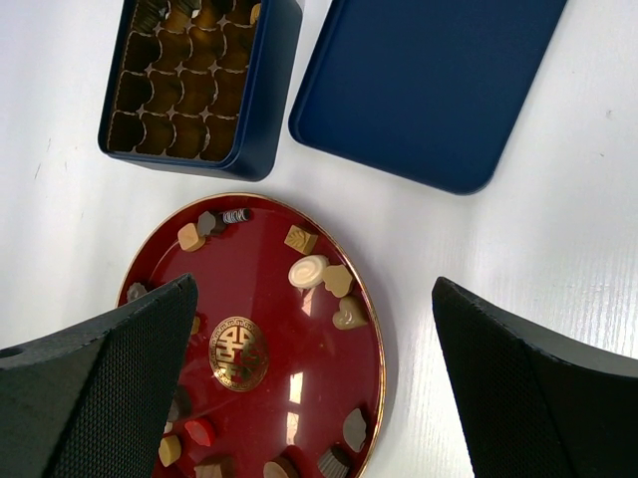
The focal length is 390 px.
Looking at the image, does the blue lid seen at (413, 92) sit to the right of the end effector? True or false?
True.
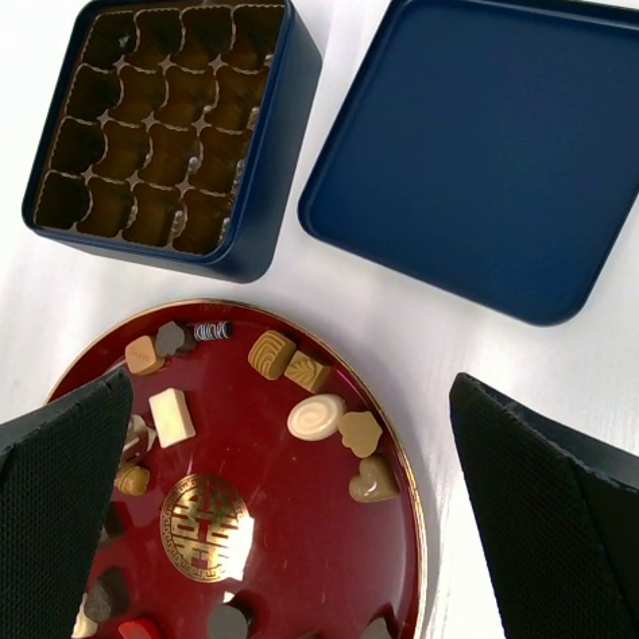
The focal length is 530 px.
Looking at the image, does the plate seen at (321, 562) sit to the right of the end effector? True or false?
True.
